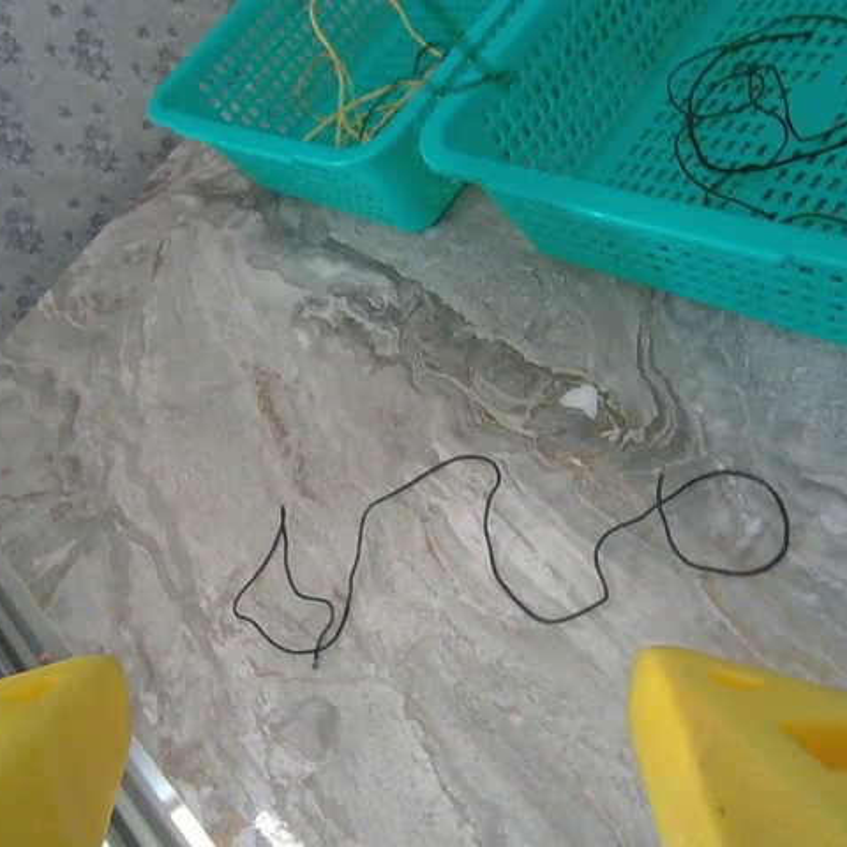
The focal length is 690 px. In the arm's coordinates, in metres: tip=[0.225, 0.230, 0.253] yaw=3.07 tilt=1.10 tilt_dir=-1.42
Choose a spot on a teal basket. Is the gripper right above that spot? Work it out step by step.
Teal basket: pixel (570, 142)
Spot straight below the gripper: (621, 824)
Gap right in the picture ≈ 0.053 m, after correcting for the viewing angle (in raw pixels, the point is left of the landing spot)
Gap up in the picture ≈ 0.359 m
Picture right, in the arm's axes = (cos(yaw), sin(yaw)) = (cos(3.07), sin(3.07)) = (-0.997, 0.072)
Picture up, in the arm's axes = (-sin(yaw), cos(yaw)) = (-0.072, -0.997)
Move = gap right * picture right + gap up * picture up = 0.053 * (-0.997, 0.072) + 0.359 * (-0.072, -0.997) = (-0.079, -0.354) m
Target = tip + move = (0.225, 0.230) + (-0.079, -0.354) = (0.146, -0.124) m
Length of the move = sqrt((-0.079)^2 + (-0.354)^2) = 0.363 m
Lined up (within 0.02 m)? 0.363 >= 0.02, so no
